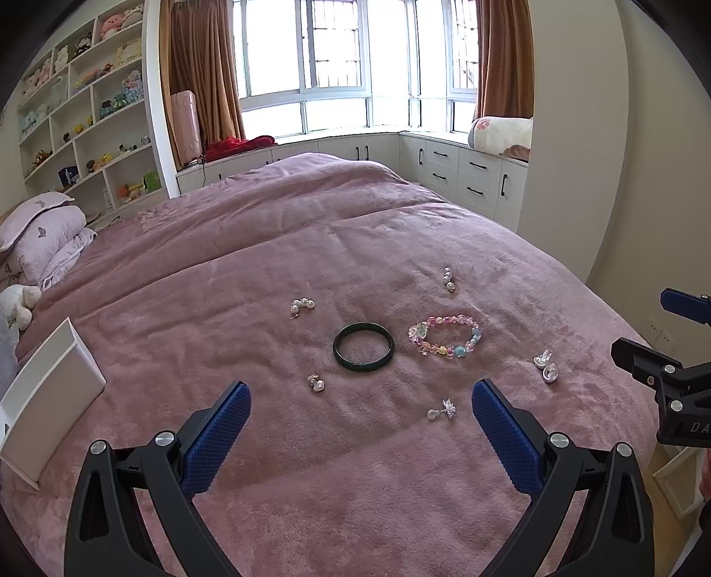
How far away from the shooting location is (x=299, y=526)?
0.164 metres

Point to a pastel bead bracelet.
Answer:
[445, 335]

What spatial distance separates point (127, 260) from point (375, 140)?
1.943m

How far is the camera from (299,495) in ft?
0.620

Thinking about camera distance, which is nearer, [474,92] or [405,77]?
[474,92]

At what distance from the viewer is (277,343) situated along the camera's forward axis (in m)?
0.330

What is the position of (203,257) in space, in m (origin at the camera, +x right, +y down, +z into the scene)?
(-0.343, -0.108, 0.527)

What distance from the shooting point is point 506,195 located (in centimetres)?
125.9

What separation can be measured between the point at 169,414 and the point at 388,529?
264 millimetres

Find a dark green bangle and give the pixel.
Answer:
(363, 345)

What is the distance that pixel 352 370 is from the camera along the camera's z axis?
29.5cm

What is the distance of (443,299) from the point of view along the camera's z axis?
362 millimetres

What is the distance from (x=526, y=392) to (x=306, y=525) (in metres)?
0.251

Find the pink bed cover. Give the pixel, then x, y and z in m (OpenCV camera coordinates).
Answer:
(267, 275), at (-0.157, -0.051, 0.449)

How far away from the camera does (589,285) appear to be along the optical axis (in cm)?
74.0

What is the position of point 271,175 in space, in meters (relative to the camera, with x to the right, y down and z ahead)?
(-0.374, -0.559, 1.032)

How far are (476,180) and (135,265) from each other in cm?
170.2

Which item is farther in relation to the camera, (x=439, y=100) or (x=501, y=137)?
(x=439, y=100)

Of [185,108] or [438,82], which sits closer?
[185,108]

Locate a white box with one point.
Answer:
[53,391]

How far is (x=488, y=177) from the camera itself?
4.348ft
